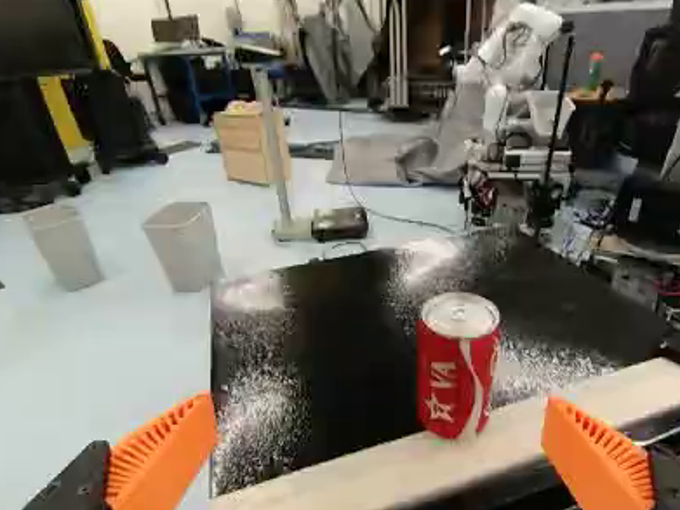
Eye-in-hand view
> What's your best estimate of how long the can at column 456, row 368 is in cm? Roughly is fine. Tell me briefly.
11 centimetres, roughly.
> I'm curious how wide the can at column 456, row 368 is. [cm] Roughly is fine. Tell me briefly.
Roughly 6 centimetres.
